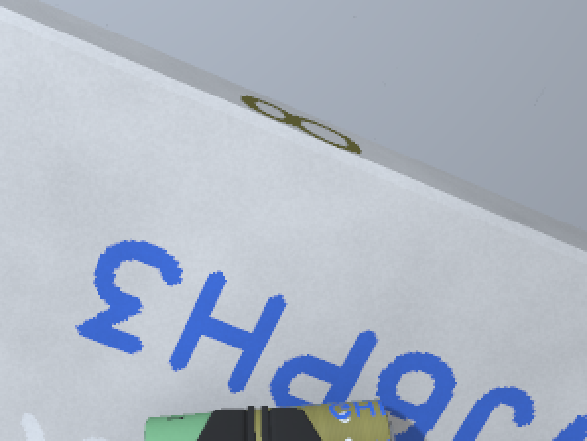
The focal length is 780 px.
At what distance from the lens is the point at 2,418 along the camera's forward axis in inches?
6.57

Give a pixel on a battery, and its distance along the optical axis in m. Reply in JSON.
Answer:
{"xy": [337, 422], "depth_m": 0.161}

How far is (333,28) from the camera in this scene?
2.558 ft

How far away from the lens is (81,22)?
16.2 centimetres

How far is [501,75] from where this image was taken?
0.810 m

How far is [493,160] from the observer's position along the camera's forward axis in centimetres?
83.9

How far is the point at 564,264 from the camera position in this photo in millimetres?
165

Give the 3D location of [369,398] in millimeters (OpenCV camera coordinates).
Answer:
(16, 38, 172)

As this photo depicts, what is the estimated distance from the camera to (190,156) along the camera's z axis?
0.151 metres

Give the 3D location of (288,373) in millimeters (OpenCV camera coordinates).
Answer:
(-1, 33, 169)

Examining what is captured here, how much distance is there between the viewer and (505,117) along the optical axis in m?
0.825
